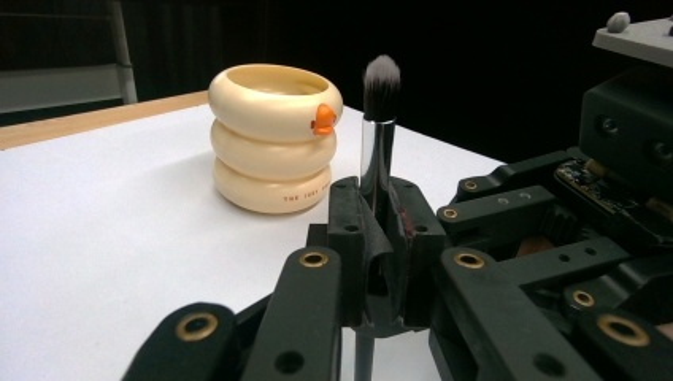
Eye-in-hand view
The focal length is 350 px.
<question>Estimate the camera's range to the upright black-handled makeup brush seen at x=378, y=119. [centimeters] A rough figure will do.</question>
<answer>9 centimeters</answer>
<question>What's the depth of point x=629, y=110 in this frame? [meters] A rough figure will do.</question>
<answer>0.11 meters</answer>
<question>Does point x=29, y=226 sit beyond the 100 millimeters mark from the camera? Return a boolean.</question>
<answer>true</answer>
